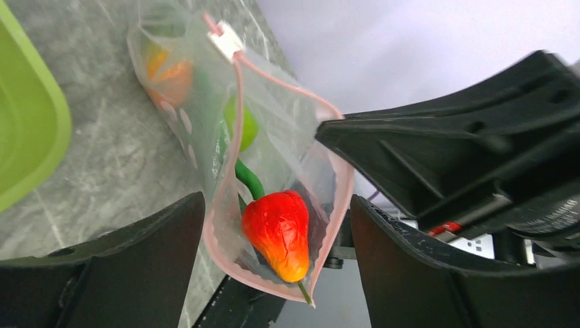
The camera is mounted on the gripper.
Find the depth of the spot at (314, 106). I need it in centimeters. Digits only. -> 16.8
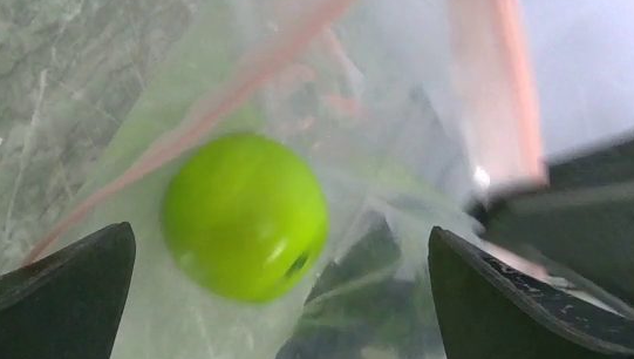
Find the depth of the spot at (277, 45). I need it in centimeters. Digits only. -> 42.3
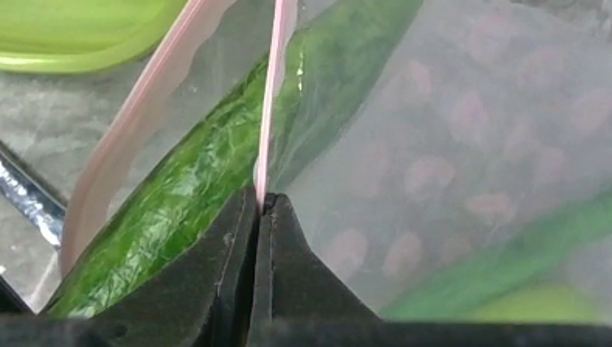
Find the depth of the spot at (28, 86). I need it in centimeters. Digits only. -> 37.9
